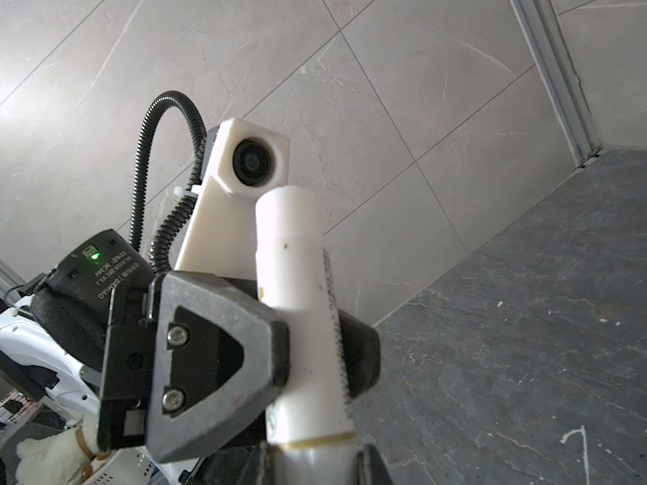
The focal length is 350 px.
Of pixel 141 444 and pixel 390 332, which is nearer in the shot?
pixel 141 444

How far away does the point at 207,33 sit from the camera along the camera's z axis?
59.8cm

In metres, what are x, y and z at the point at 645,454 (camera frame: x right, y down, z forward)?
(0.266, 0.164, 0.283)

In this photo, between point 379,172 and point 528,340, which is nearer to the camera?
point 528,340

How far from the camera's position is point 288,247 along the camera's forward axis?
0.355 feet

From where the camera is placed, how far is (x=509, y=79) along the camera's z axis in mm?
666

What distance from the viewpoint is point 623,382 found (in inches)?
13.14

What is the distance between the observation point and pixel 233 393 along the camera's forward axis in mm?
95

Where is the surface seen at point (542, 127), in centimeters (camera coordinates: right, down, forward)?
(42.5, -20.7, 69.4)

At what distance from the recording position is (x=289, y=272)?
0.343 ft

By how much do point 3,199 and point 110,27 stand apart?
0.35 metres

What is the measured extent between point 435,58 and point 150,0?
0.49 metres

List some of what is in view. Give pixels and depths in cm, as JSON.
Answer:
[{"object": "white glue stick", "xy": [300, 295], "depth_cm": 10.1}]

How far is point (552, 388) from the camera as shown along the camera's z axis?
1.215 feet

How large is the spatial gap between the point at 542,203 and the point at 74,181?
0.84m

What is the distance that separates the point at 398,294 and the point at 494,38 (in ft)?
1.58

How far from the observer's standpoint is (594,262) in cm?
46.4

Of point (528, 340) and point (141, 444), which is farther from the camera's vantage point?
point (528, 340)
